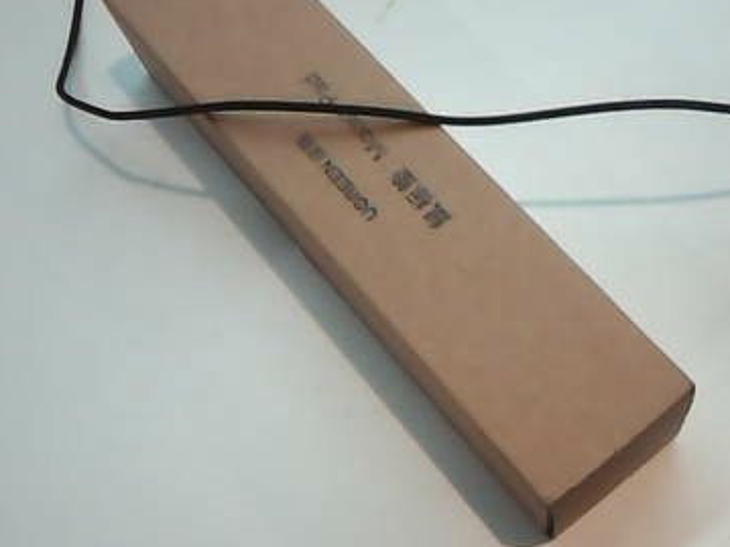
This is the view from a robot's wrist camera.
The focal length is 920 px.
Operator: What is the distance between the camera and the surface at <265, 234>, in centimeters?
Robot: Around 42.3 cm.
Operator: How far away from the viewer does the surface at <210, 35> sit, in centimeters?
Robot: Close to 38.8 cm.
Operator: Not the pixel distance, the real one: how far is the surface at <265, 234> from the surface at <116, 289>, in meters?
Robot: roughly 0.070 m
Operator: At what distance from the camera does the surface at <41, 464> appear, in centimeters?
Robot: Estimated at 39.3 cm.
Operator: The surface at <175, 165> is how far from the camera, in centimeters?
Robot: The surface at <175, 165> sits about 44.5 cm away.
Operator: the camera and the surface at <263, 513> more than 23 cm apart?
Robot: yes
